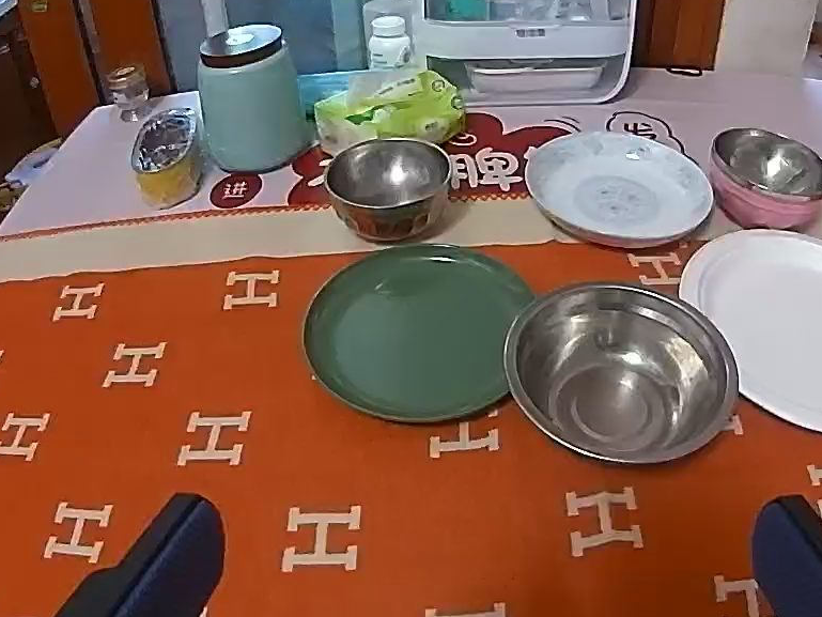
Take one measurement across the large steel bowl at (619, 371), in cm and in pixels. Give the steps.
Actual size ≈ 15.2 cm
Opposite edges: (507, 373), (737, 373)
Size in the image = 737 − 507 = 230 px
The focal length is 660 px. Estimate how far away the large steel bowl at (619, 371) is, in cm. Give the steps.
Distance = focal length × actual size ÷ size in the image = 660 × 15.2 ÷ 230 = 43.6 cm
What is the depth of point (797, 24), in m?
0.838
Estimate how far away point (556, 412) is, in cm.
44.2
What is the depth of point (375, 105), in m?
0.632
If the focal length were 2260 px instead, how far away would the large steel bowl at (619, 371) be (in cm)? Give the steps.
Distance = focal length × actual size ÷ size in the image = 2260 × 15.2 ÷ 230 = 149.4 cm
